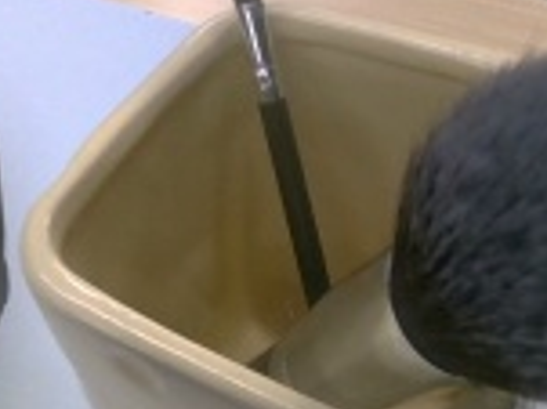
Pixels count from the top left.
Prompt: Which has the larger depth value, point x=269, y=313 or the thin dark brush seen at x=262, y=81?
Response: point x=269, y=313

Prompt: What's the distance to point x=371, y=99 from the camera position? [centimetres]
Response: 16.5

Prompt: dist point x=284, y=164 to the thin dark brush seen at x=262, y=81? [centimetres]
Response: 1.8

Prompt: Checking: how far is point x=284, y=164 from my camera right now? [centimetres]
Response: 16.4

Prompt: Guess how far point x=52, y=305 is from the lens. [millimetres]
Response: 124

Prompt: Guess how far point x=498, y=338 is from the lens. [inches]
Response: 3.0

